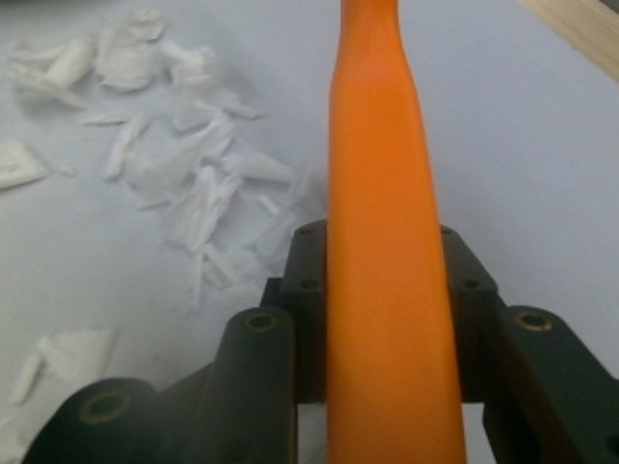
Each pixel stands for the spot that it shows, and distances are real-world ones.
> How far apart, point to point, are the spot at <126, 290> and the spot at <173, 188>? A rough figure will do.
~0.04 metres
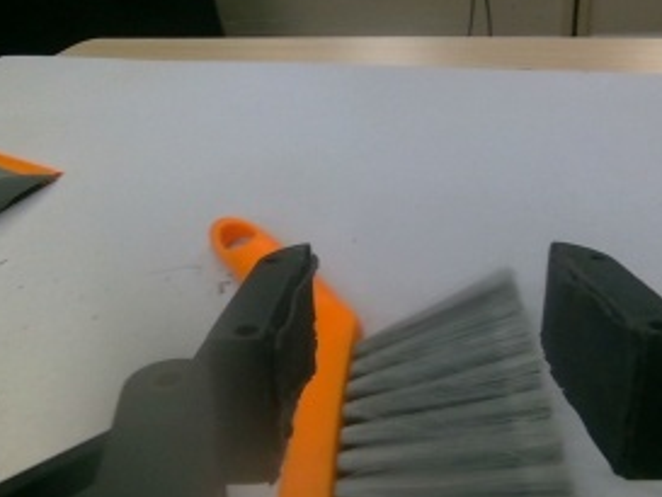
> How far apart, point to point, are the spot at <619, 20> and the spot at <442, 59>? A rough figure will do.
~1.09 metres
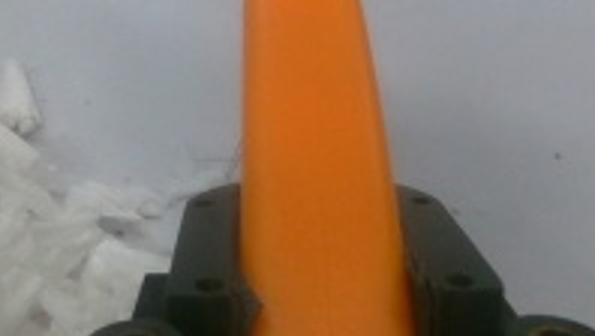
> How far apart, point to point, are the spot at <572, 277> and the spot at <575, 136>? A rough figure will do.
~0.05 metres
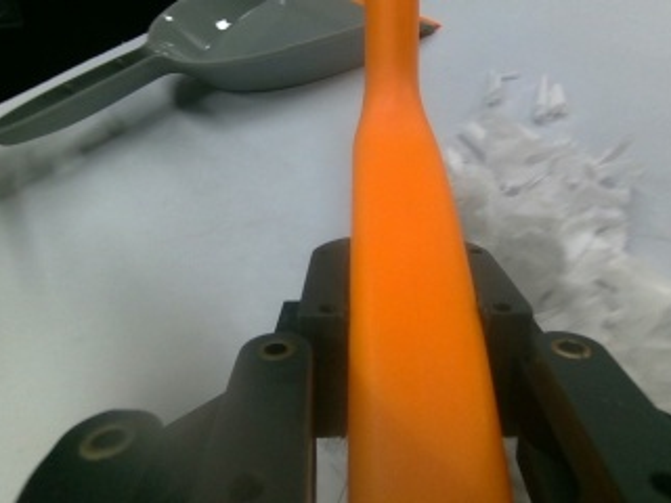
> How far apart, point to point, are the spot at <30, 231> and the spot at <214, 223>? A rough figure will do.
~0.12 metres
